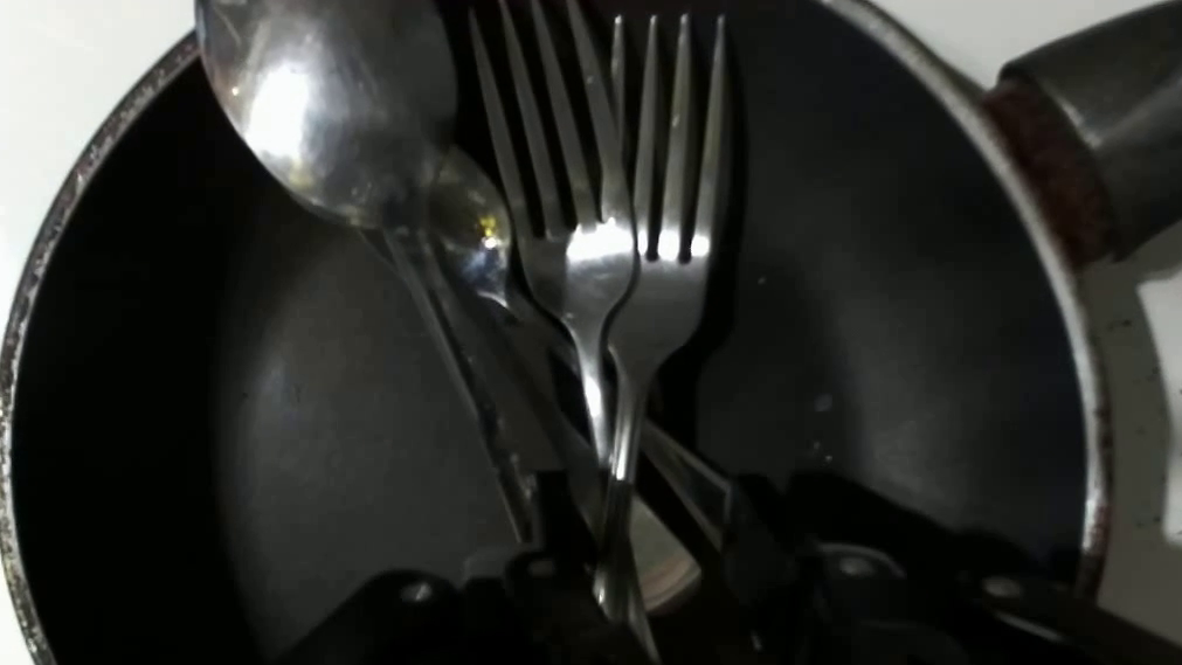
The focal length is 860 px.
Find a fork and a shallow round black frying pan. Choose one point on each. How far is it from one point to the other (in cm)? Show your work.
Fork: at (654, 325), depth ≈ 17.4 cm
Shallow round black frying pan: at (239, 457), depth ≈ 19.6 cm
Gap in the image plane ≈ 9.5 cm
Depth gap = 19.6 - 17.4 = 2.2 cm
Straight-line distance = √(gap in the image plane² + depth gap²) = √(9.5² + 2.2²) = 9.8 cm
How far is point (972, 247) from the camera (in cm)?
15.6
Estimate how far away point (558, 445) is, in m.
0.174
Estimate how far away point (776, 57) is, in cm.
15.8
